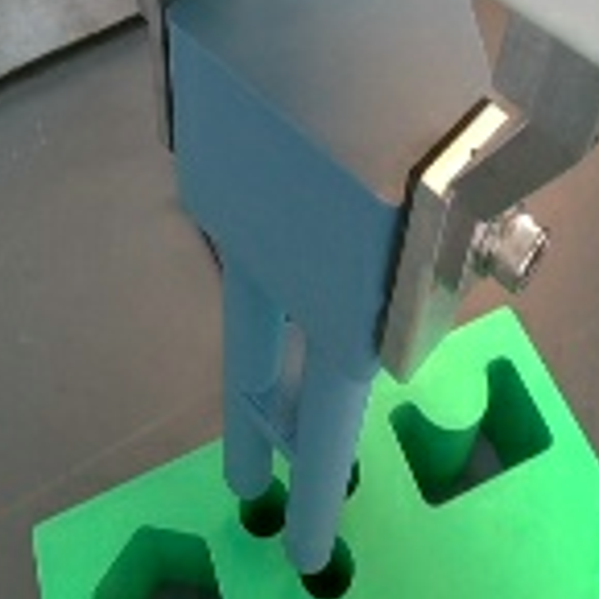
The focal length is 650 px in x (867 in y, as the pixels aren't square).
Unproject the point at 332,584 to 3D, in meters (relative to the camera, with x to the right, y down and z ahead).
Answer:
(0.015, 0.097, 0.289)

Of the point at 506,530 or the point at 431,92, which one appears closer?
the point at 431,92

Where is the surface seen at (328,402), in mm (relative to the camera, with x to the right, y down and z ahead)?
(8, 21, 175)

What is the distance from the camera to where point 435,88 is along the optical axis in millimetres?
137

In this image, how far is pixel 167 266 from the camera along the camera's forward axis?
390 millimetres

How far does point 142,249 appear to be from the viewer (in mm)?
395

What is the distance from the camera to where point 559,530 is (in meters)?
0.26

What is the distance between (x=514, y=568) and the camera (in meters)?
0.26

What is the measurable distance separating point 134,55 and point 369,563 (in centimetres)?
34.7

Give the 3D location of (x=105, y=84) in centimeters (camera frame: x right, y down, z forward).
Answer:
(-14.2, -11.7, 46.8)

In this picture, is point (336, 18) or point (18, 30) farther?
point (18, 30)

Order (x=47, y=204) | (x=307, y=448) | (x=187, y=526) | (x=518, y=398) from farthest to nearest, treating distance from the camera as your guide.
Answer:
1. (x=47, y=204)
2. (x=518, y=398)
3. (x=187, y=526)
4. (x=307, y=448)

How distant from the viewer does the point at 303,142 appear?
0.430ft

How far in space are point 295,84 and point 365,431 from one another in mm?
169

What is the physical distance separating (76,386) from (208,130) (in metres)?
0.24

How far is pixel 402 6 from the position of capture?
14.9 cm

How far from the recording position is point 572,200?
41.8cm

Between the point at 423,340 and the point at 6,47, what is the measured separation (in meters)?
0.42

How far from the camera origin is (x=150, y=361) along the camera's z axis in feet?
1.17

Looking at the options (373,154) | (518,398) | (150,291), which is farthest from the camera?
(150,291)

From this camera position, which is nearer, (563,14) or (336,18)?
(563,14)

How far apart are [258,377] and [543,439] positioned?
0.506 ft
